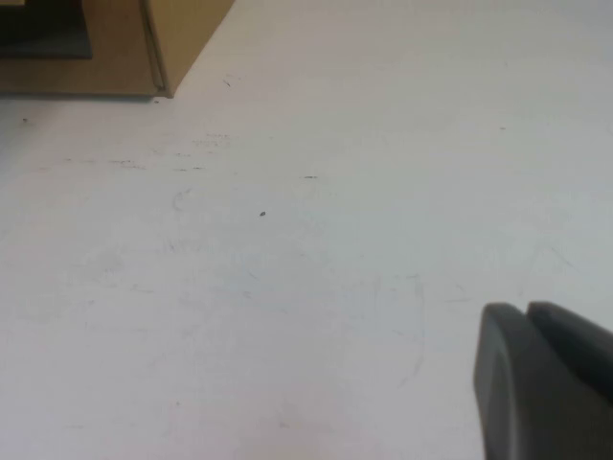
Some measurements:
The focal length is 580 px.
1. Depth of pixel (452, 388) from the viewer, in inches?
11.5 in.
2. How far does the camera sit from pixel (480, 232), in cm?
It's about 38.2 cm away.
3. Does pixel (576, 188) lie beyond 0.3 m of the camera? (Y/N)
Y
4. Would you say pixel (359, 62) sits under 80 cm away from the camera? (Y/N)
Y
